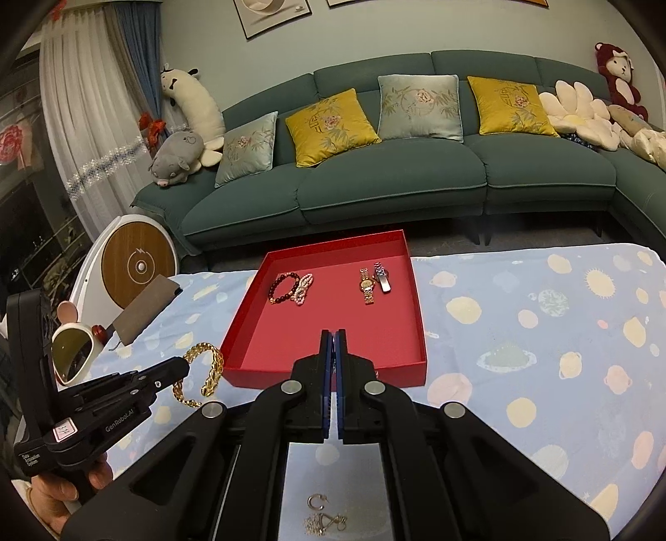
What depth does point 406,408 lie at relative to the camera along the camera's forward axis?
2.63 inches

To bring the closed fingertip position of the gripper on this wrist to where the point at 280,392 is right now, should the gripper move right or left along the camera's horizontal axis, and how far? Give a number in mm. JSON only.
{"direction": "left", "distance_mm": 18}

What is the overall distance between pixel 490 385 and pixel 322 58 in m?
1.733

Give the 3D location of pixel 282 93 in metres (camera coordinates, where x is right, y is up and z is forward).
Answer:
(-0.311, 1.086, 1.289)

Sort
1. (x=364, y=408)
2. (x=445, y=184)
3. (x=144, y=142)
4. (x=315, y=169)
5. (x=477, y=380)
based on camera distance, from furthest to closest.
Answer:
(x=144, y=142) → (x=315, y=169) → (x=445, y=184) → (x=477, y=380) → (x=364, y=408)

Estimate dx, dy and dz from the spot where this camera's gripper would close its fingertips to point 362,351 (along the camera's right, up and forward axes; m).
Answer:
(0.034, -0.061, 0.168)

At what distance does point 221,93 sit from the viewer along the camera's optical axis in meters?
1.428

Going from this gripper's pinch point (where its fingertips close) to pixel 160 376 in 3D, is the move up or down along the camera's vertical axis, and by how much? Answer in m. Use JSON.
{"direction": "down", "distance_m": 0.045}

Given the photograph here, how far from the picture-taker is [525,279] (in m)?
0.295

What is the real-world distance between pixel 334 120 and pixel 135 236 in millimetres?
1125

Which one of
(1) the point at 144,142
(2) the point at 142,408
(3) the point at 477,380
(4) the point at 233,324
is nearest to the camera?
(2) the point at 142,408

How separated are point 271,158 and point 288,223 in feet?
1.588

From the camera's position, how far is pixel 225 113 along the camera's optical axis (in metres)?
1.460

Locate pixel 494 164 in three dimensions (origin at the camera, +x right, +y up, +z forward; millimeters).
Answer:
(564, 371, 713)

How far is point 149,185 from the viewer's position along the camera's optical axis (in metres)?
1.134

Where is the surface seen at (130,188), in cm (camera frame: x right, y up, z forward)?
(-130.2, 52.2, 120.1)

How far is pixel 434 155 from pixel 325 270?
687 millimetres

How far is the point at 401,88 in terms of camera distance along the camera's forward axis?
0.992 meters

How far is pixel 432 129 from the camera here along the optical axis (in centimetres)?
98.3

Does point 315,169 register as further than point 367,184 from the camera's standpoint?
Yes

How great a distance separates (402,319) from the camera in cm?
31.8

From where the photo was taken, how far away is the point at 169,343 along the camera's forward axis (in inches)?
15.56

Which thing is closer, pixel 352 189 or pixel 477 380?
pixel 477 380

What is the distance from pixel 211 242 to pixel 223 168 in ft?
1.575

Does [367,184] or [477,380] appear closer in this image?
[477,380]

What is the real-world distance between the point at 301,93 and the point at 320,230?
3.072 feet

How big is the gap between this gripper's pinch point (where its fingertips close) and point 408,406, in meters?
0.065
